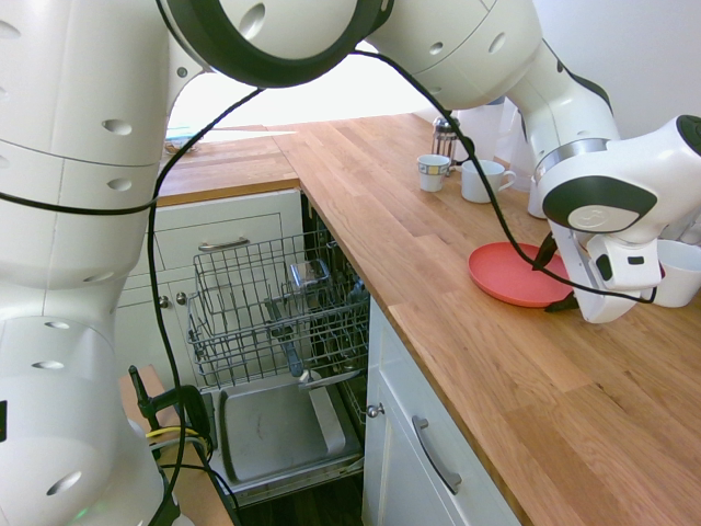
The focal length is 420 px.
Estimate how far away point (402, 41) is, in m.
0.298
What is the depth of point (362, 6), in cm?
20.9
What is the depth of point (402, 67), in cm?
32.8
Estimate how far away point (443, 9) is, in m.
0.277
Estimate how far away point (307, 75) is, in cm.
22.0
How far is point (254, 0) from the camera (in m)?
0.186
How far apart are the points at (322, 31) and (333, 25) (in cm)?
0.6
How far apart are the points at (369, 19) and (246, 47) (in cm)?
6.7
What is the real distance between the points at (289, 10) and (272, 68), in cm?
2.8
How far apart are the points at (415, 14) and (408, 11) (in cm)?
0.6
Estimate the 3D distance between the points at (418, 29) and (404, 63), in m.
0.034
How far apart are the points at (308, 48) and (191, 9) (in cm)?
5.5
